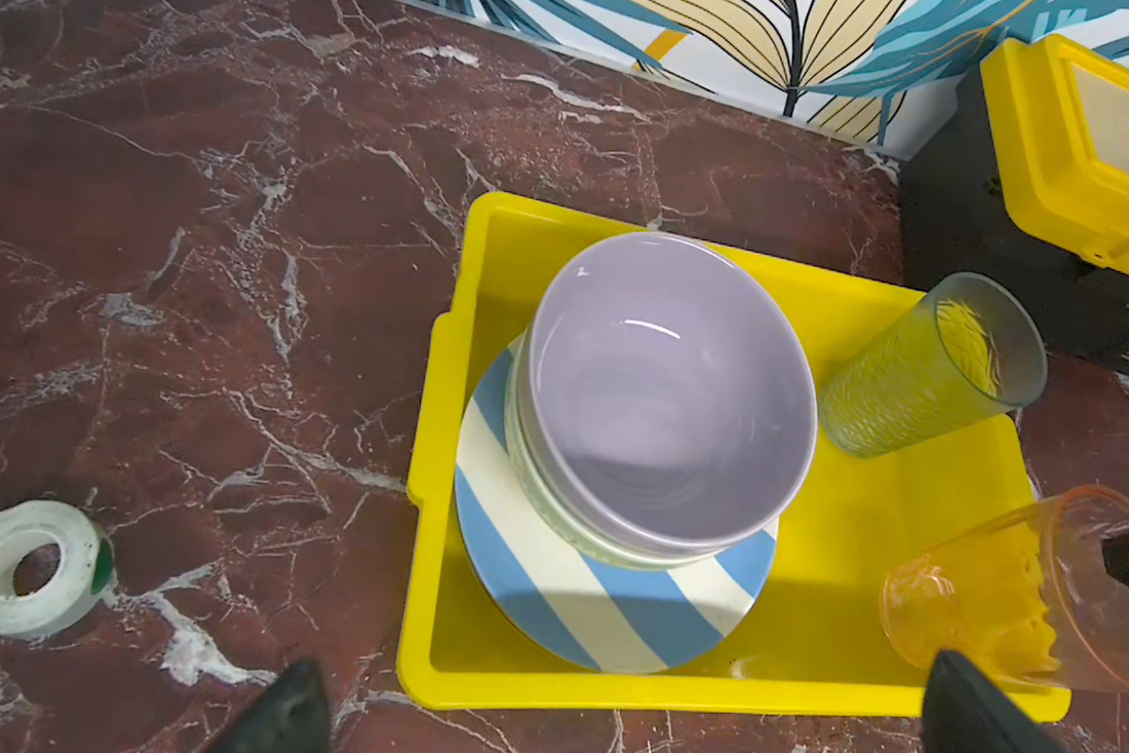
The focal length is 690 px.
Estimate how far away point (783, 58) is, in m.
0.647
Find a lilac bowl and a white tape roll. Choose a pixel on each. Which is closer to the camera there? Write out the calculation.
Lilac bowl: at (664, 403), depth ~ 39.4 cm
White tape roll: at (7, 612), depth ~ 30.3 cm
Depths: 30.3 < 39.4
Closer to the camera: white tape roll
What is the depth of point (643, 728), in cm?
39.5
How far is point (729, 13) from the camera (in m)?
0.610
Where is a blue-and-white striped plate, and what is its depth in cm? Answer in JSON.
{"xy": [630, 620], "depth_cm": 38.1}
